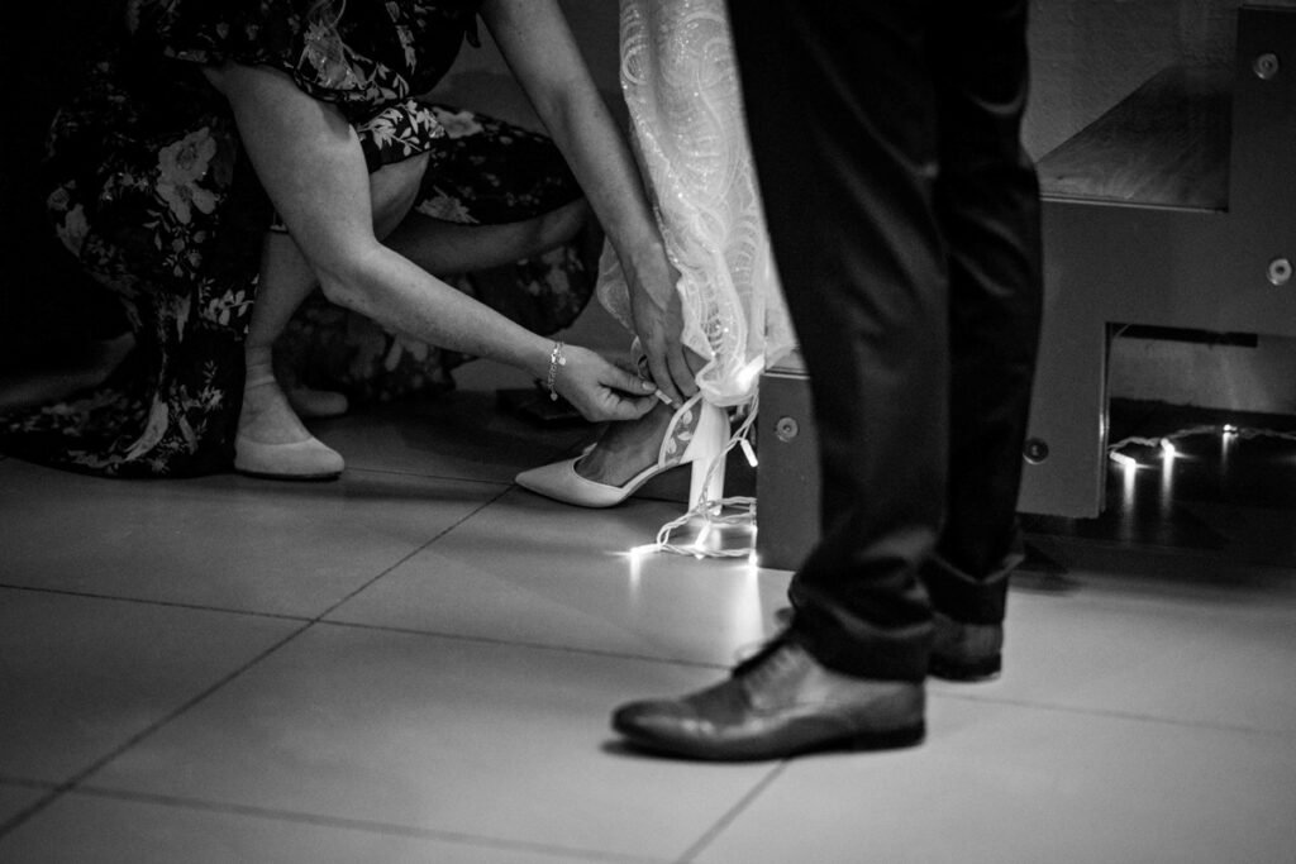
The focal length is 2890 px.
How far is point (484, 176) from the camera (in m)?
3.484
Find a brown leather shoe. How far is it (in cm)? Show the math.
Position in the image: (777, 712)
Opposite edges: (611, 722), (923, 702)
Apparent size = sqrt((923 - 611)^2 + (722 - 702)^2) = 313 px
Actual size ≈ 27.1 cm
Distance = focal length * actual size / apparent size = 2890 * 27.1 / 313 = 250.2 cm
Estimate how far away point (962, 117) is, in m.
2.575
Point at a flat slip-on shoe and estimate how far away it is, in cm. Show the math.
Position in the image: (287, 461)
Opposite edges: (234, 456), (344, 464)
Apparent size = sqrt((344 - 234)^2 + (464 - 456)^2) = 110 px
Actual size ≈ 12.8 cm
Distance = focal length * actual size / apparent size = 2890 * 12.8 / 110 = 336.3 cm
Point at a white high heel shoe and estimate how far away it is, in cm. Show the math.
Position in the image: (677, 449)
Opposite edges: (522, 486), (725, 439)
Apparent size = sqrt((725 - 522)^2 + (486 - 439)^2) = 208 px
Actual size ≈ 23.1 cm
Distance = focal length * actual size / apparent size = 2890 * 23.1 / 208 = 321.0 cm
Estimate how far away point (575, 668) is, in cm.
273.2
